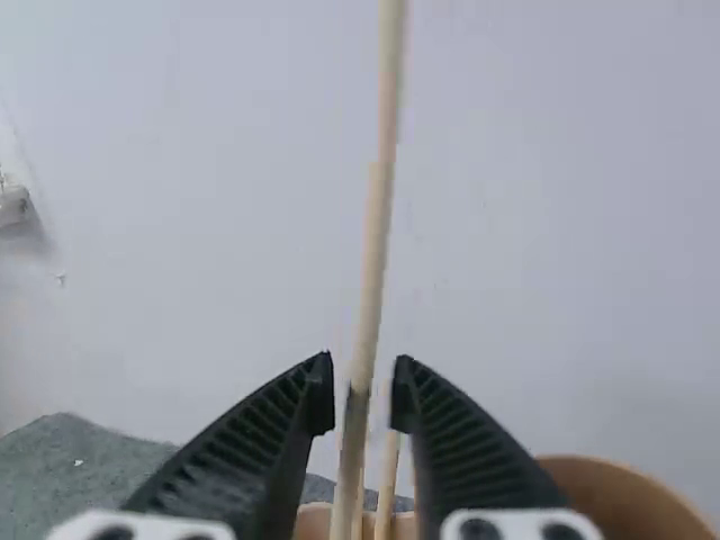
Input: I want the one farther from the camera, the surface at (372, 91) or the surface at (200, 122).
Output: surface at (200, 122)
Input: How much distance separates the camera from the surface at (493, 101), in millimeters? Leave out the unit.
Output: 265
Input: Would the surface at (678, 433) be more than 500 mm from the camera in this shot? Yes or no?
Output: No.
Input: From the camera's viewpoint, is the surface at (492, 210) closer in than the surface at (450, 447)? Yes or no?
Output: No.
